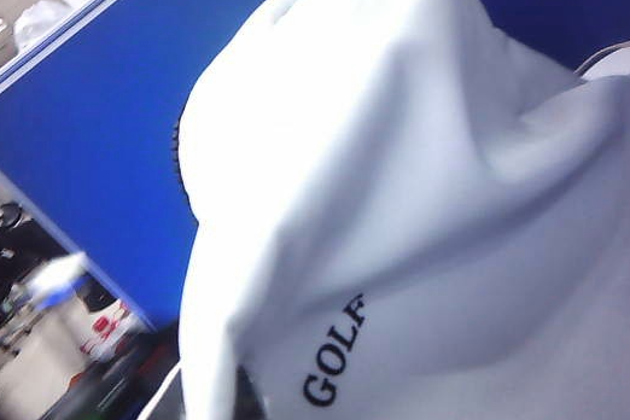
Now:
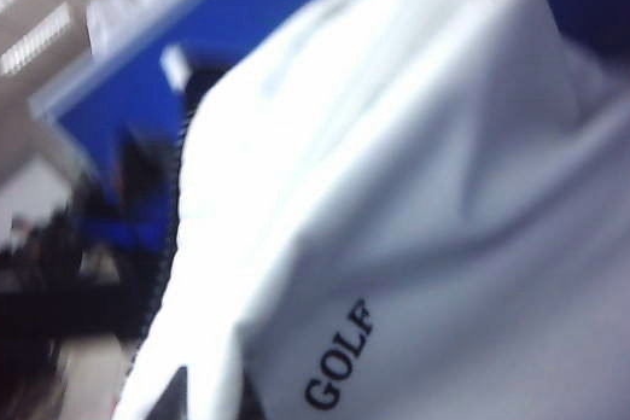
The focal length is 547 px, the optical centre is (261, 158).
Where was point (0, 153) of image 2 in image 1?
out of view
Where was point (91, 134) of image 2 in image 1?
out of view
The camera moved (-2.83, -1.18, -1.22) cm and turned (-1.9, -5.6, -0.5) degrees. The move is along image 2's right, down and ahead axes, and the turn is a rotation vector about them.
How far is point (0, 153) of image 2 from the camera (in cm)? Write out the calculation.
Match in image 1: out of view, so can't triangulate
Estimated depth ≈ 401.8 cm
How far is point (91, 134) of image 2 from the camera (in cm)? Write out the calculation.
Match in image 1: out of view, so can't triangulate
Estimated depth ≈ 64.5 cm
